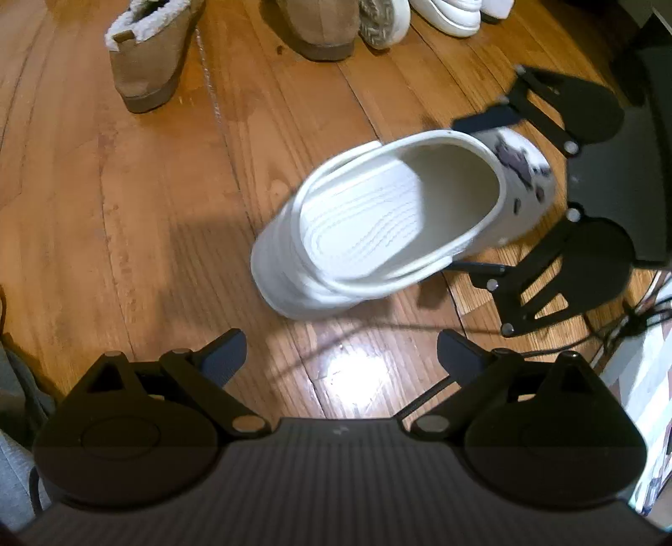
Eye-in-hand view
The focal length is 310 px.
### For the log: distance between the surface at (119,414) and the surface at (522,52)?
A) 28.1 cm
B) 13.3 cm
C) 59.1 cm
C

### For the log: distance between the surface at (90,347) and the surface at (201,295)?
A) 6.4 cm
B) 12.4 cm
B

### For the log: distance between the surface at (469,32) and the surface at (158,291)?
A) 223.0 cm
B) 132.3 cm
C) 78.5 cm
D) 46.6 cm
D

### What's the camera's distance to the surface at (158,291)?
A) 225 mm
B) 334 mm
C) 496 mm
A

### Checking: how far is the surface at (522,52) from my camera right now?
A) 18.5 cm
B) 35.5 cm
B

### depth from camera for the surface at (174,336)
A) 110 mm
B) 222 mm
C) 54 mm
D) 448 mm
B

